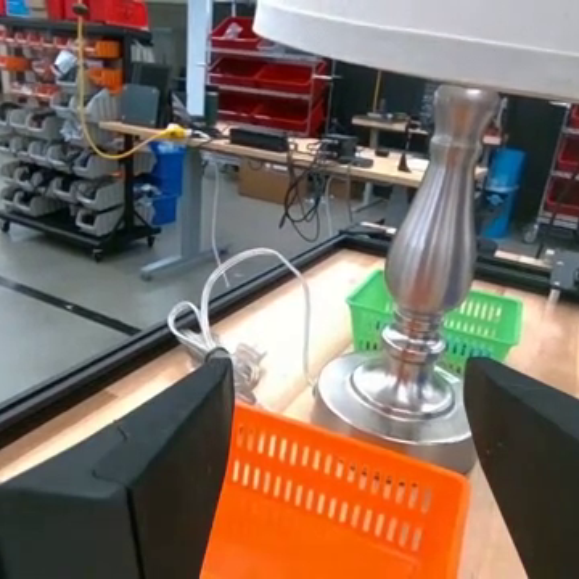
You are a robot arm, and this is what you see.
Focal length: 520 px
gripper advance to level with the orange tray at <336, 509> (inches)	6
